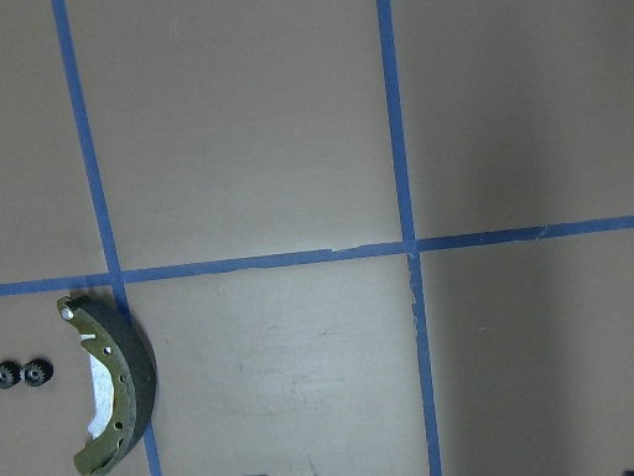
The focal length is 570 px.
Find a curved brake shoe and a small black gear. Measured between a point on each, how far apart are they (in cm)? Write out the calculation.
Curved brake shoe: at (123, 367), depth ~ 45.6 cm
Small black gear: at (37, 371), depth ~ 47.4 cm
Gap across the image ~ 8.0 cm
Depth gap = 47.4 - 45.6 = 1.8 cm
Straight-line distance = sqrt(gap across the image**2 + depth gap**2) = sqrt(8.0**2 + 1.8**2) = 8.2 cm
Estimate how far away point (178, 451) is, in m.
0.49
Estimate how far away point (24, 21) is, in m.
0.43
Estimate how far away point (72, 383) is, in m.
0.48
